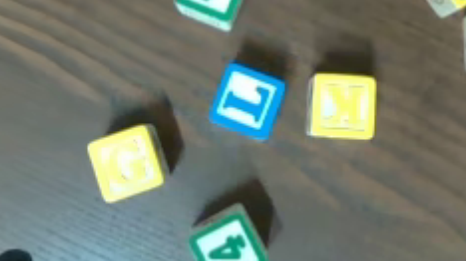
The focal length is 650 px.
What does the pale-yellow-topped cube at pixel (128, 160) measure across in metres?
I'd say 0.033 m.
depth from camera for the pale-yellow-topped cube at pixel (128, 160)
Measure in metres.
That's 0.310 m.
